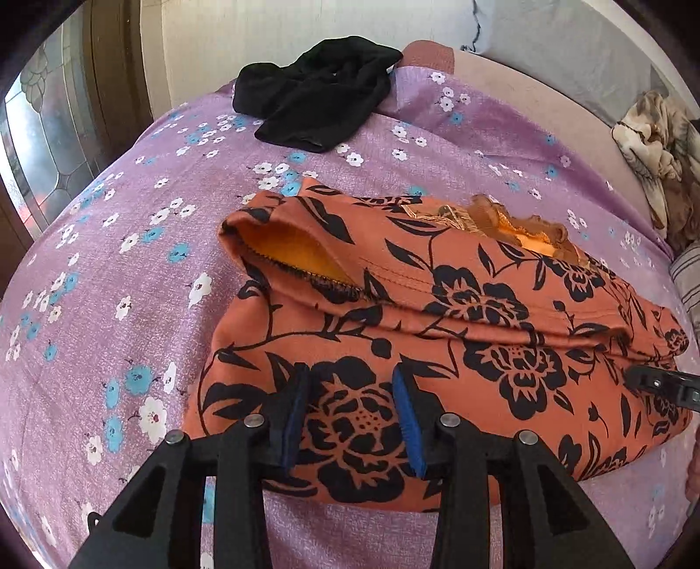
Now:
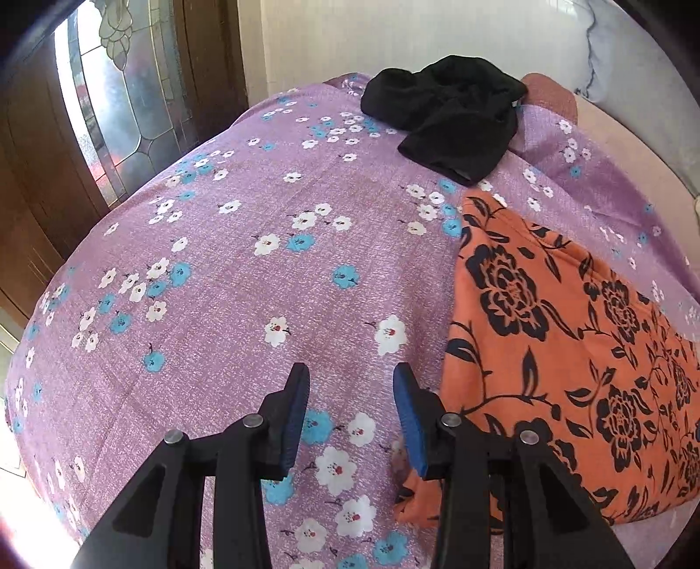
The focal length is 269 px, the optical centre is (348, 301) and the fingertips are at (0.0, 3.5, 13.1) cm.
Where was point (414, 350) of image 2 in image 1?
[219, 300]
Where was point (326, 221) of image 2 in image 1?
[175, 212]
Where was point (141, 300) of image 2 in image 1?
[46, 308]
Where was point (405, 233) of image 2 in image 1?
[238, 205]
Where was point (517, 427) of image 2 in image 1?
[317, 370]
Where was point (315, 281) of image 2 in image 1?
[155, 262]
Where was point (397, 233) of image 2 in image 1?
[230, 206]
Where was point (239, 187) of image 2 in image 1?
[120, 201]
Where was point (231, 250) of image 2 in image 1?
[105, 254]
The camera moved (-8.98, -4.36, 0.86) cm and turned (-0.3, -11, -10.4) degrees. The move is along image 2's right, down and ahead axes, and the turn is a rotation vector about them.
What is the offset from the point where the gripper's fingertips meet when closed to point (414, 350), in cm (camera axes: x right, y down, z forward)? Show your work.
Match in image 1: (219, 300)
Lens distortion: too large to triangulate
Estimated depth: about 16.2 cm
Right of the camera: about 4.1 cm
Down from the camera: about 3.1 cm
From the fingertips = (right, down, depth) - fingertips = (4.1, 3.1, 16.2) - (0.0, 3.5, 13.1) = (4.1, -0.4, 3.1) cm
Would the fingertips close on that exact spot? no
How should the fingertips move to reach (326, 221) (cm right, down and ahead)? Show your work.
Match in image 1: (175, 212)
Lens distortion: too large to triangulate
Estimated depth: about 23.6 cm
Right of the camera: about -2.0 cm
Down from the camera: about -7.3 cm
From the fingertips = (right, down, depth) - fingertips = (-2.0, -7.3, 23.6) - (0.0, 3.5, 13.1) = (-2.0, -10.8, 10.5) cm
Would the fingertips close on that exact spot? no
